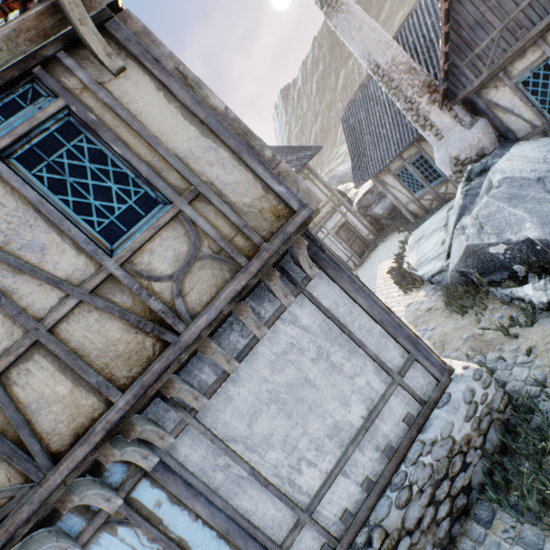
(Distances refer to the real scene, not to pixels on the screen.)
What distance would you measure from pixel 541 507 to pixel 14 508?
5071 mm

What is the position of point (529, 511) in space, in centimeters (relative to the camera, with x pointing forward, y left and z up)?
(314, -281, -260)

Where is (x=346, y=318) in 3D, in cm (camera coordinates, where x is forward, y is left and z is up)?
(381, -95, -58)

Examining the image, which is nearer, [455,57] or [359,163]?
[455,57]

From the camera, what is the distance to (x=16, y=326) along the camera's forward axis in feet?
8.23

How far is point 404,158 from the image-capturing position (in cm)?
1139

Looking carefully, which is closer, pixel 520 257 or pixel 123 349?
pixel 123 349

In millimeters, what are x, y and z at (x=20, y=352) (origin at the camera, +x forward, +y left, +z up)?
(2465, 2141, -651)

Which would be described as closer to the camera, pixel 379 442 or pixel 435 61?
pixel 379 442

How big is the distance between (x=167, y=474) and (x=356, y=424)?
2.26m

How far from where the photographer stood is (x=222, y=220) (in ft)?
9.92

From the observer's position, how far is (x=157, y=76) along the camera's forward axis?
304cm

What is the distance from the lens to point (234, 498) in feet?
10.6

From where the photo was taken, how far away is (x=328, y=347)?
370 cm

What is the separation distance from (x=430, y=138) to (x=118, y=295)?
390 inches

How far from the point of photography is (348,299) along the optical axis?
3853mm

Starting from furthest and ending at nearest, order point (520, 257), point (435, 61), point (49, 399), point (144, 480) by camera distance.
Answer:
point (435, 61) > point (520, 257) > point (144, 480) > point (49, 399)

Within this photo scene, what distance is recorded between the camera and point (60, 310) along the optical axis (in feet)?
8.43

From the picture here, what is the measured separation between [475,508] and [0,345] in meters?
5.46

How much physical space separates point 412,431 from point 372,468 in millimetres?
704

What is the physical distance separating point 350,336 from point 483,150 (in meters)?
7.98

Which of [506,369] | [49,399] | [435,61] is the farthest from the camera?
[435,61]

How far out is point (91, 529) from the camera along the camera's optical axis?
2.88 meters
